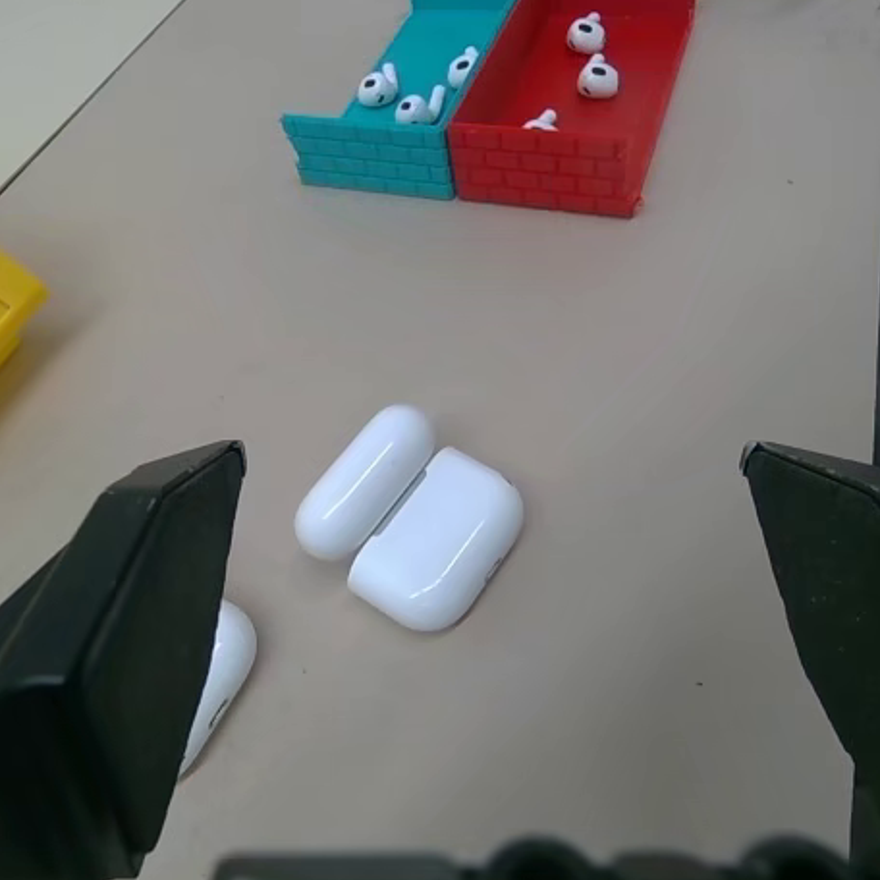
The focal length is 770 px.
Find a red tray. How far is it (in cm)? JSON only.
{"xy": [585, 166], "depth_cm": 27.2}
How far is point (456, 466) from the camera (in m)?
0.213
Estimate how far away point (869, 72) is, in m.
0.308
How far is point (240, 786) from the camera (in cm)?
19.0
